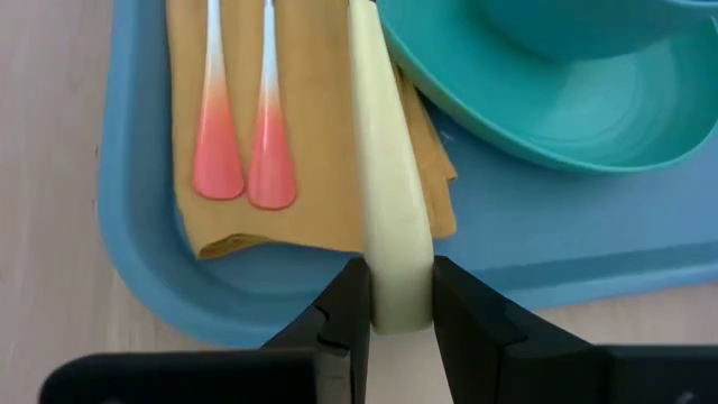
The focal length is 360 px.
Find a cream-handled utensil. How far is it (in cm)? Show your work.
Pixel: (397, 233)
Endpoints: (359, 167), (416, 163)
Span in the image = √((416 − 359)² + (167 − 163)²) = 57 px
Physical span ≈ 1.7 cm
Depth = focal length × physical span ÷ span in the image = 360 × 1.7 ÷ 57 = 10.7 cm
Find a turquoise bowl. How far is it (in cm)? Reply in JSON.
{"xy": [617, 113], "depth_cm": 23.1}
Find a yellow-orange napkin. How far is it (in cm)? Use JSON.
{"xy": [228, 226], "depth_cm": 14.3}
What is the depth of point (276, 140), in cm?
16.7
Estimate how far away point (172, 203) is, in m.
0.15
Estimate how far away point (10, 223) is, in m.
0.14
